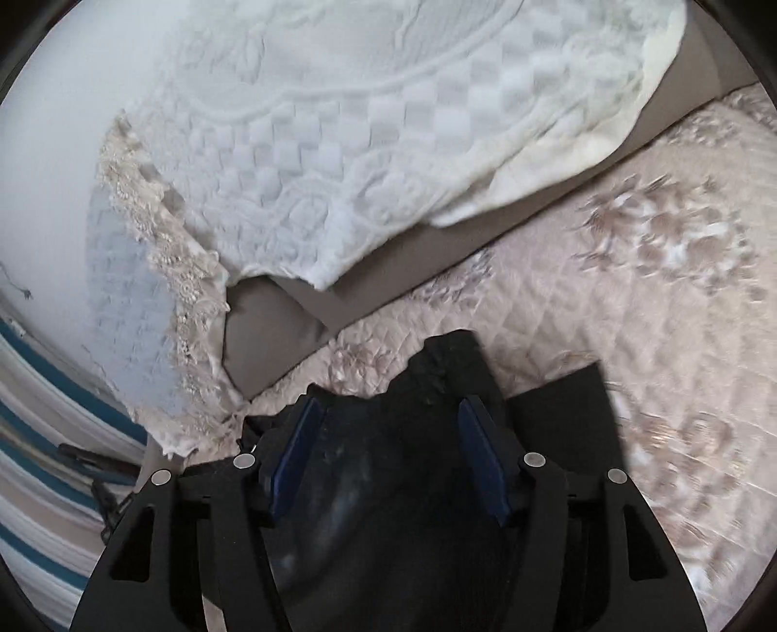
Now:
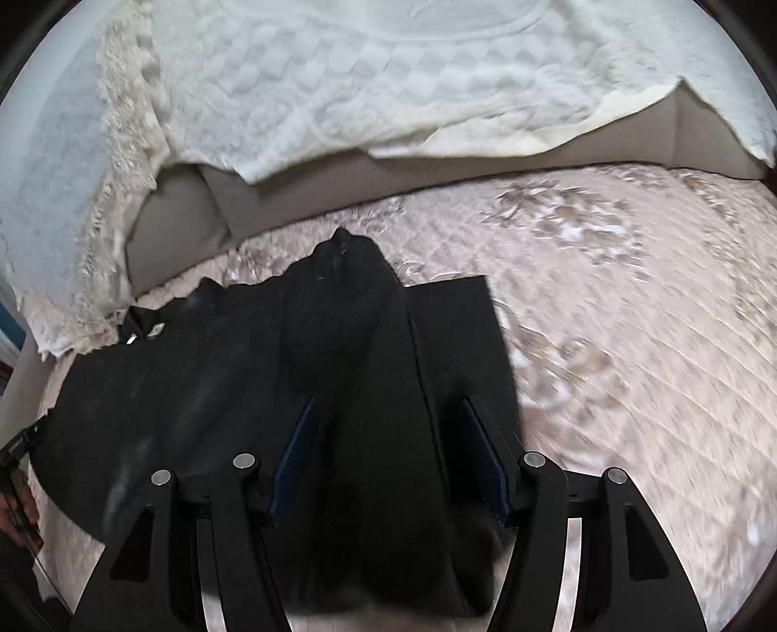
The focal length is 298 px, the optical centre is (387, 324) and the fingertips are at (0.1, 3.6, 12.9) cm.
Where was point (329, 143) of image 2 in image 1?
[385, 230]
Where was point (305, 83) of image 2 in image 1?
[329, 169]
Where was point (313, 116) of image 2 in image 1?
[355, 206]
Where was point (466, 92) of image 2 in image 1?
[505, 113]
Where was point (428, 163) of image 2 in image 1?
[500, 211]
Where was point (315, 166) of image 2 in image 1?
[384, 250]
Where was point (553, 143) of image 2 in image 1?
[621, 134]
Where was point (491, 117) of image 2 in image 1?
[545, 133]
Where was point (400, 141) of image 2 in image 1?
[461, 199]
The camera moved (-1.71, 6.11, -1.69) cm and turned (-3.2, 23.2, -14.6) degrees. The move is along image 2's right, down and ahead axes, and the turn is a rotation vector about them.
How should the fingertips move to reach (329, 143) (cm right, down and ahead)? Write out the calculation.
Match in image 1: (385, 230)
Lens distortion: too large to triangulate
Estimated depth: about 21.6 cm
Right of the camera: about -5.0 cm
Down from the camera: about -15.3 cm
From the fingertips = (right, down, depth) - fingertips = (-5.0, -15.3, 21.6) - (0.1, 3.6, 12.9) = (-5.1, -18.9, 8.7) cm
Between the fingers? no
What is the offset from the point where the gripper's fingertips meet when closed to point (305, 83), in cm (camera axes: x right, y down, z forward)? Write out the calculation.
Match in image 1: (329, 169)
Lens distortion: too large to triangulate
Estimated depth: about 18.7 cm
Right of the camera: about -7.1 cm
Down from the camera: about -20.8 cm
From the fingertips = (right, down, depth) - fingertips = (-7.1, -20.8, 18.7) - (0.1, 3.6, 12.9) = (-7.2, -24.4, 5.8) cm
Between the fingers? no
